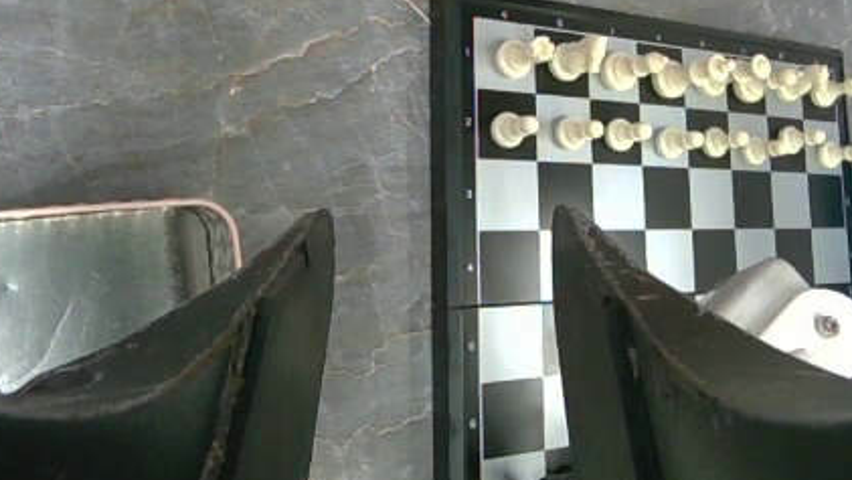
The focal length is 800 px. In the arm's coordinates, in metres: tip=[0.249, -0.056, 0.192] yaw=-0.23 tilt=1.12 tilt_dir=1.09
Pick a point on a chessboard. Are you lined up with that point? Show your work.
Chessboard: pixel (697, 217)
Spot straight below the gripper: (225, 252)
Error right in the image ≈ 0.235 m
Error up in the image ≈ 0.020 m
Image right, in the arm's axes = (cos(yaw), sin(yaw)) = (cos(-0.23), sin(-0.23)) = (0.974, -0.228)
Image up, in the arm's axes = (-sin(yaw), cos(yaw)) = (0.228, 0.974)
Move = error right * image right + error up * image up = 0.235 * (0.974, -0.228) + 0.020 * (0.228, 0.974) = (0.233, -0.034) m
New position = tip + move = (0.249, -0.056) + (0.233, -0.034) = (0.482, -0.090) m
Distance to move = sqrt(0.233^2 + (-0.034)^2) = 0.235 m
Lined up (within 0.02 m)? 0.235 >= 0.02, so no
